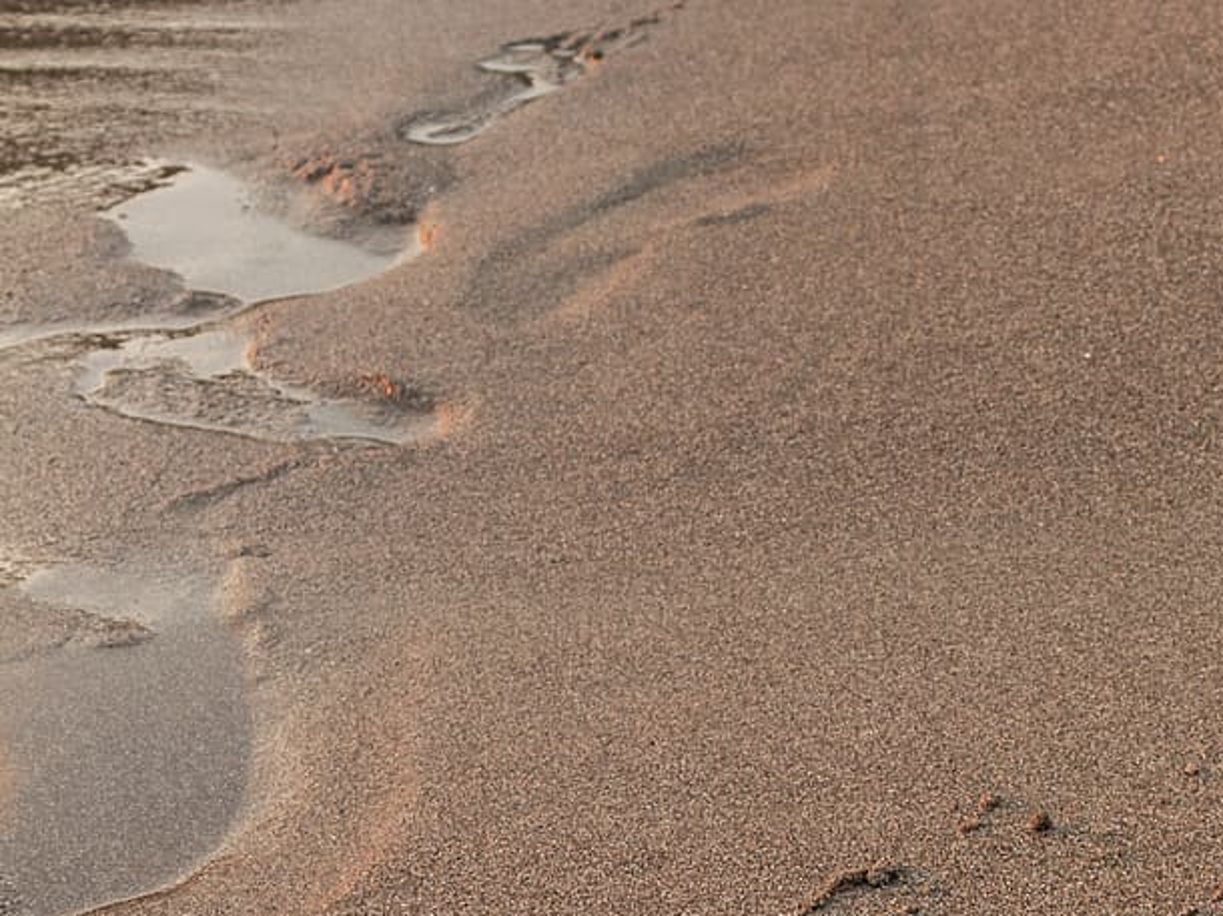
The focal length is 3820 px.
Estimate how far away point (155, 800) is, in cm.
304.1
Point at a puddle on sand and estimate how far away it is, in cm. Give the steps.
Position in the image: (229, 391)
Opposite edges: (81, 363), (428, 433)
Size in pixels = √((428 - 81)² + (433 - 363)²) = 354 px
Real size ≈ 32.4 cm
Depth = focal length · real size / size in pixels = 3820 · 32.4 / 354 = 349.6 cm
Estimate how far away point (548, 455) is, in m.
3.38
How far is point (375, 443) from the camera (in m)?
3.42
